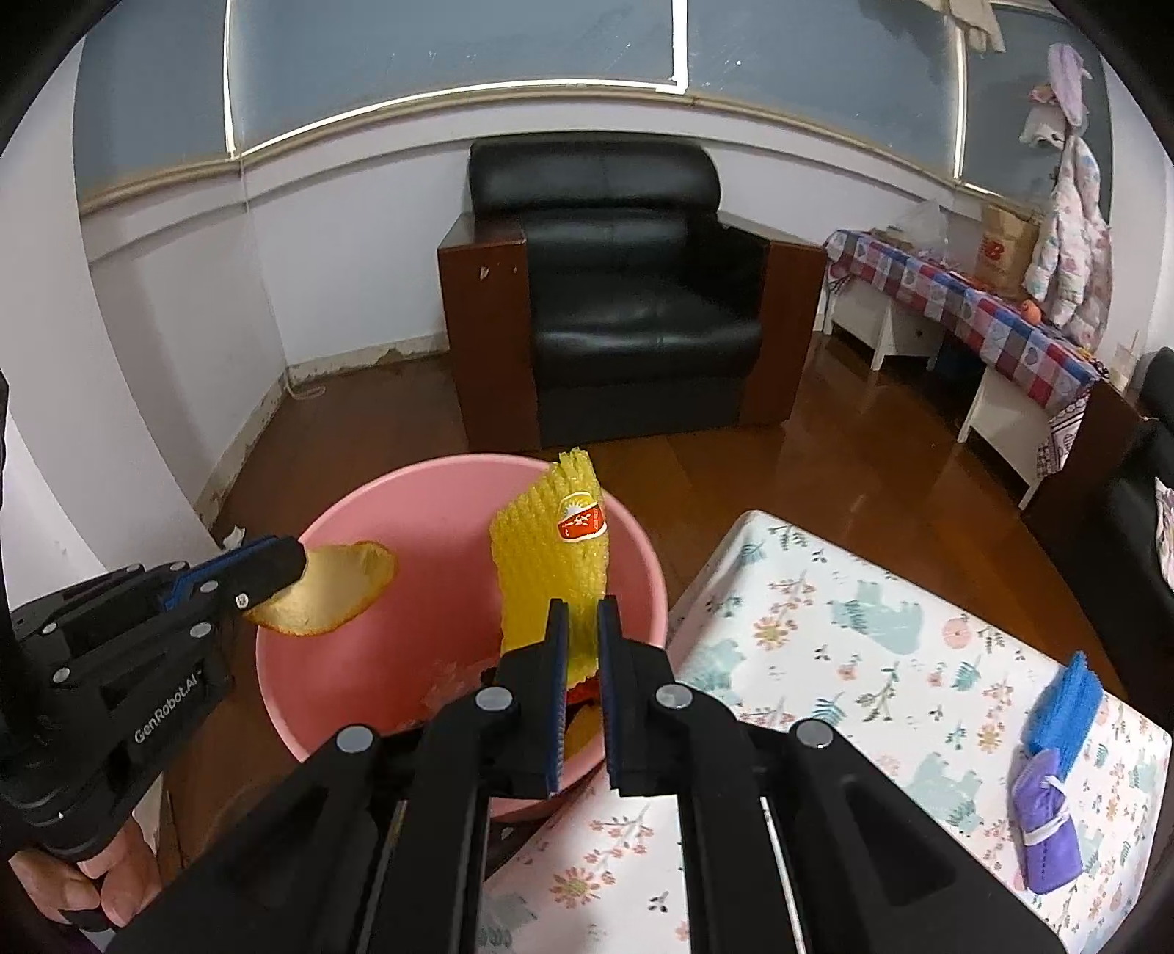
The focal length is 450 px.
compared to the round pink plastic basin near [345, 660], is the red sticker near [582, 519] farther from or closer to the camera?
Closer.

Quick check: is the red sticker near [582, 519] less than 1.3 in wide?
Yes.

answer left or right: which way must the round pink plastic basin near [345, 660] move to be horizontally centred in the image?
Right.

